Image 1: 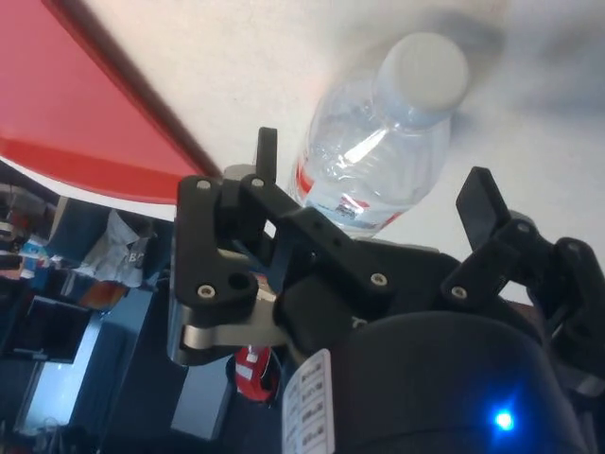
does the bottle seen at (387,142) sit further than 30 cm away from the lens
No.
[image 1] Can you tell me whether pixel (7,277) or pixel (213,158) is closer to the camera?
Pixel (213,158).
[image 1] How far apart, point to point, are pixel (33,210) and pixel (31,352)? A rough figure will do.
87 cm.
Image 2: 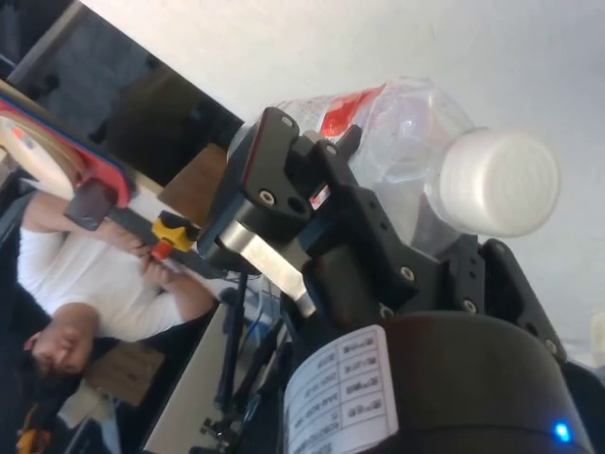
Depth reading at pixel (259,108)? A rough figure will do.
66 cm.
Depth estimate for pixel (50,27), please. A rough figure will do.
142 cm.
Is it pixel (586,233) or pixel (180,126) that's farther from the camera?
Pixel (180,126).
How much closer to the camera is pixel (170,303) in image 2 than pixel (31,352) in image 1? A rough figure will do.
98 cm.
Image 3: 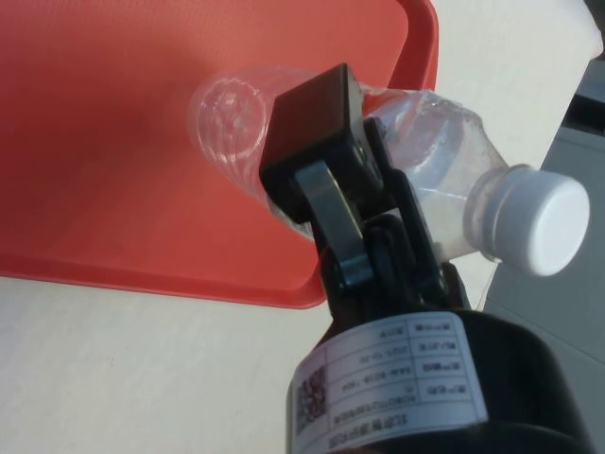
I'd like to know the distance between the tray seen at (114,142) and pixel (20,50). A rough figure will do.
7 cm.
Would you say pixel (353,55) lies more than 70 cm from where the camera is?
No.
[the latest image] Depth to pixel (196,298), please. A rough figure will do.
42 cm.
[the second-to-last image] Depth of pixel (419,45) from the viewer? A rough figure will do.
47 cm.
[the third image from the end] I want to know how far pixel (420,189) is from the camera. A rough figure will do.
26 cm.
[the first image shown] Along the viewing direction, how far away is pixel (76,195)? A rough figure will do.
78 cm.
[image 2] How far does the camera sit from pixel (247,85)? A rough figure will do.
63 cm.
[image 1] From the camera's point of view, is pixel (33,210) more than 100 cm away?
Yes.
